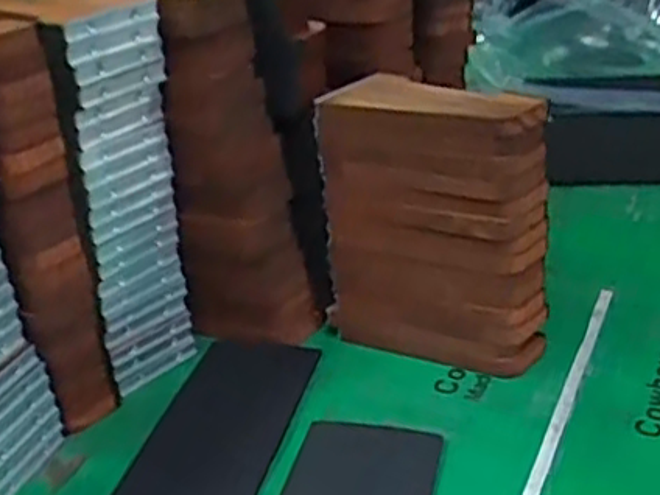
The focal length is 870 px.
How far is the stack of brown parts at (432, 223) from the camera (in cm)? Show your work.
Opposite edges: (434, 85), (436, 361)
True span ≈ 21.3 cm
Span in pixels = √((436 − 434)² + (361 − 85)²) = 276 px
Depth = focal length × true span / span in pixels = 870 × 21.3 / 276 = 67.1 cm
